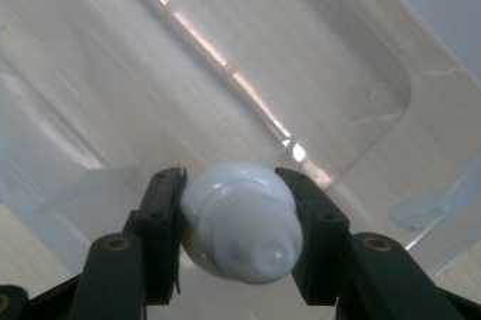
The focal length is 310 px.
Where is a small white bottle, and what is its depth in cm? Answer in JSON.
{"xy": [244, 235], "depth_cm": 6.6}
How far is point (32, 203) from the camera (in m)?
0.20
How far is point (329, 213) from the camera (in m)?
0.08
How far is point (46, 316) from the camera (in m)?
0.06
